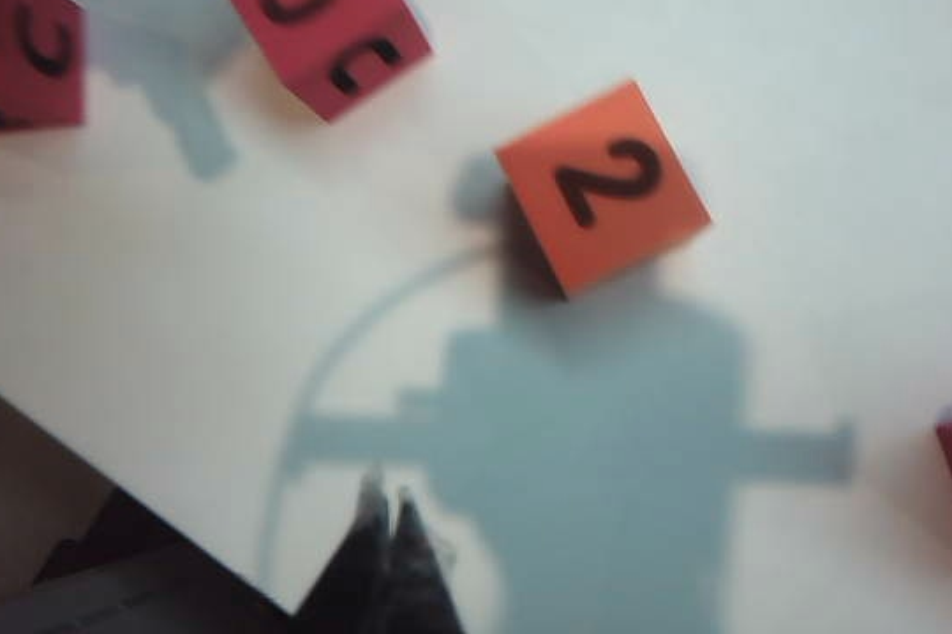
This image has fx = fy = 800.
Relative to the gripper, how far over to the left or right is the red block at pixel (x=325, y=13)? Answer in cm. left 4.3 cm
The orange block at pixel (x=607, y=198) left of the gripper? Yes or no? no
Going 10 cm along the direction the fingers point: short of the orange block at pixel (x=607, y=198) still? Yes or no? yes
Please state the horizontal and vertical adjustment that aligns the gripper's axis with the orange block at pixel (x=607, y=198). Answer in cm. right 5.0 cm; down 4.6 cm
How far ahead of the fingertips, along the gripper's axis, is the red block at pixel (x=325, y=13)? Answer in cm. about 20.4 cm
